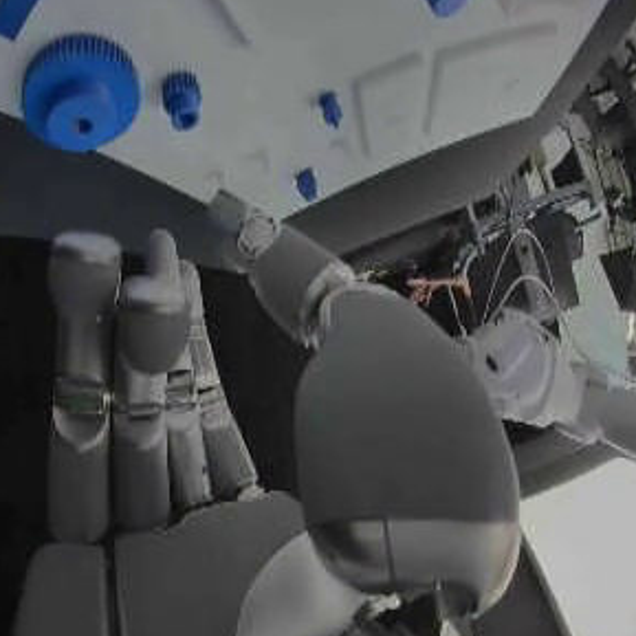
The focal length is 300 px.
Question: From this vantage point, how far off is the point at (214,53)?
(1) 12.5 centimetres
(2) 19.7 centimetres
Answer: 1

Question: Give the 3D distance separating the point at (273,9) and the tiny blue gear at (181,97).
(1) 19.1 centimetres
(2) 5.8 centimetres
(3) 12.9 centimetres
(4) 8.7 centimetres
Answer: 2

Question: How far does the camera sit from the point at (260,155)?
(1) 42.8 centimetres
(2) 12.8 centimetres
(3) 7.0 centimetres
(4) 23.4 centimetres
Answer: 4

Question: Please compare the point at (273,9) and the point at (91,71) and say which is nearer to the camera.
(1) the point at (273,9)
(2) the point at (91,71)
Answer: 2

